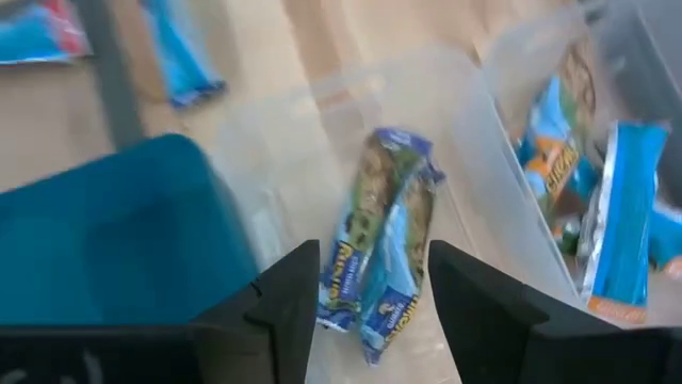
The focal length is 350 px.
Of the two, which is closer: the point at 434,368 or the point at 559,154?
the point at 559,154

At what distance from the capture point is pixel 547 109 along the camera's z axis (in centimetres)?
22.3

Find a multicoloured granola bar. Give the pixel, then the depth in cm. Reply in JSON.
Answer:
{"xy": [386, 230], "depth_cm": 21.6}

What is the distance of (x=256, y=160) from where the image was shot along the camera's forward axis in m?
0.250

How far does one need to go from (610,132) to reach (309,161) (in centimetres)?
20.0

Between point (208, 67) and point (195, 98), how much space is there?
0.024m

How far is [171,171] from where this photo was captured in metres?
0.216

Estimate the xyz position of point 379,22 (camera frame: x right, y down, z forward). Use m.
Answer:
(0.030, -0.134, 0.271)

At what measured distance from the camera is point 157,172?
0.211m

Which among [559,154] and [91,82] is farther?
[91,82]

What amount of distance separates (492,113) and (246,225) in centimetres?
20.0

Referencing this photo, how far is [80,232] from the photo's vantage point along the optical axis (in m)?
0.234

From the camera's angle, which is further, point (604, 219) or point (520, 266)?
point (520, 266)

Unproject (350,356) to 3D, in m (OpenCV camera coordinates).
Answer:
(0.006, 0.109, 0.230)

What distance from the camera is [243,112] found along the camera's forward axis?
25.6 cm

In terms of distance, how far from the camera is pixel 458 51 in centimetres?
26.9

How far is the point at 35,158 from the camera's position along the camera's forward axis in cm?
24.5

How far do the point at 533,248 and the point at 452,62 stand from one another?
15.1 cm
